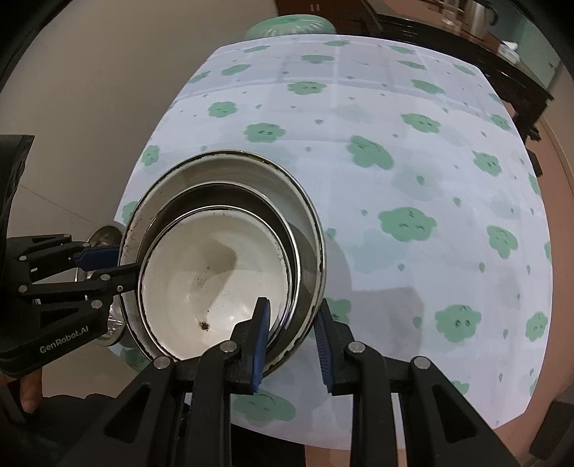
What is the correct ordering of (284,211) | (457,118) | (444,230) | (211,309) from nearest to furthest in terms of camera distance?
(284,211)
(211,309)
(444,230)
(457,118)

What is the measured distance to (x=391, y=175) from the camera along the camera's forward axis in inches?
9.68

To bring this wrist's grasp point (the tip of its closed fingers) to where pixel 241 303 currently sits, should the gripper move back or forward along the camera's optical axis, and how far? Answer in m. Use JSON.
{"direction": "forward", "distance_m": 0.033}

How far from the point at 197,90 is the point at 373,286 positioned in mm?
517

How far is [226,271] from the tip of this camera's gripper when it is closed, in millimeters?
66

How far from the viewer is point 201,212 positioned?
0.484 feet

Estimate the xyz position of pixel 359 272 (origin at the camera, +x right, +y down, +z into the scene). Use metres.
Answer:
(0.075, 0.027, 0.226)

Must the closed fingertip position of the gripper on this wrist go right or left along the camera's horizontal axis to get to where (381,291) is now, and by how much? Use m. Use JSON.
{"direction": "right", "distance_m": 0.097}

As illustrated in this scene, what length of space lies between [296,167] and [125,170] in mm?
622

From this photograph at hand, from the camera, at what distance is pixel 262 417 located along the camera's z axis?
19.2 cm

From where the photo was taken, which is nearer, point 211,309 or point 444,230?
point 211,309

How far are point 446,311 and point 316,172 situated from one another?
0.230m

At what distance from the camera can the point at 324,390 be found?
0.194 m

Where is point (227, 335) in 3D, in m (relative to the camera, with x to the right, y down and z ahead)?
(-0.047, 0.067, 0.154)

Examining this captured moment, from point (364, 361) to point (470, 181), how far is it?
30.5cm

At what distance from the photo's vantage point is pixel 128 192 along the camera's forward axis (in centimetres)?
33.0

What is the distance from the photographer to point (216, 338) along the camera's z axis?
0.152 meters

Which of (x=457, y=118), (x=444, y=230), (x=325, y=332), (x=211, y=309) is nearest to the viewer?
(x=325, y=332)

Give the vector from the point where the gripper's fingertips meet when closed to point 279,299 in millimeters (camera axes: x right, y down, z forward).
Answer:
(-8, -1, 18)

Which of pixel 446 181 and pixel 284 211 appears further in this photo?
pixel 446 181

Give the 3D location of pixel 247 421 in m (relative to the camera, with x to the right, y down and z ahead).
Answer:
(-0.048, 0.199, 0.192)

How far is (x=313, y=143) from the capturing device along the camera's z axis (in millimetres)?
276

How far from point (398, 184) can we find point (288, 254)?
0.624 feet

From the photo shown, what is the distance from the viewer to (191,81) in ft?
1.309

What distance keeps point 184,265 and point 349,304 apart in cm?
16.3

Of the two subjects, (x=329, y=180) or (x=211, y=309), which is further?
(x=329, y=180)

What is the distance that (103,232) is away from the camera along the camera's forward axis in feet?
0.812
